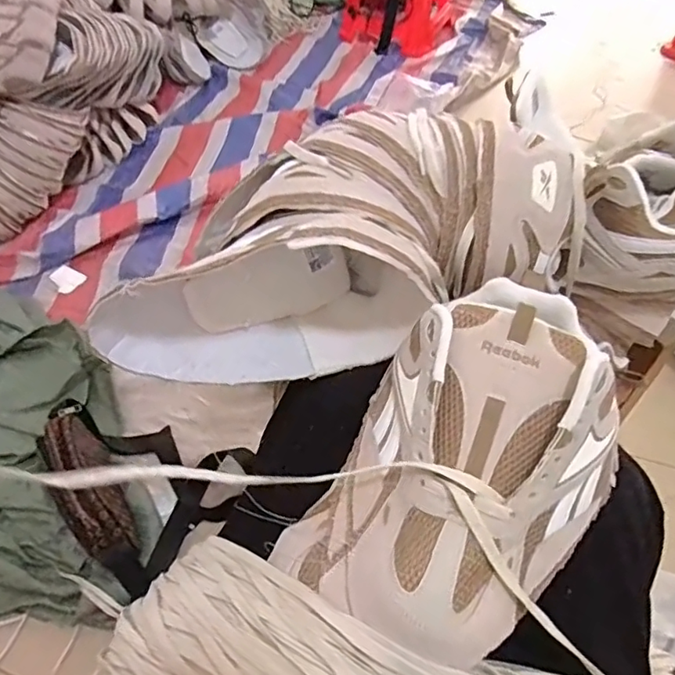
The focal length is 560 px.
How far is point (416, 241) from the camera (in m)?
0.377
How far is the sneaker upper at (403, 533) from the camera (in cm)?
34.3
